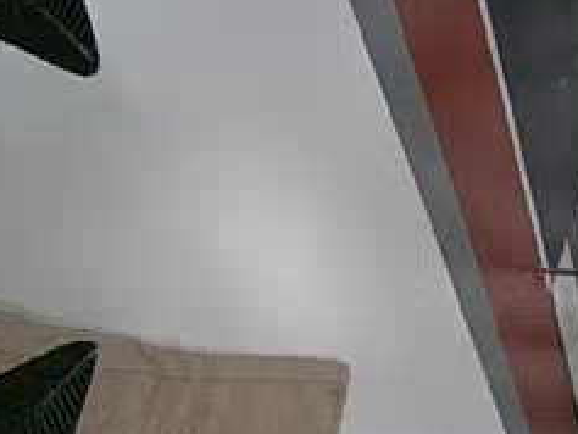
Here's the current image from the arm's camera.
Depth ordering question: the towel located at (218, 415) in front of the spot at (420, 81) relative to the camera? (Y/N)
Y

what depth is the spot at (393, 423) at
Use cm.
51.1 centimeters

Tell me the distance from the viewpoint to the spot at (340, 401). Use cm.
42.0 centimeters

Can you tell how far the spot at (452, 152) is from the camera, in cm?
244.7 centimeters

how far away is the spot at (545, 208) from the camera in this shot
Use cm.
358.5 centimeters

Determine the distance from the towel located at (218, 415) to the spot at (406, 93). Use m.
1.951 meters

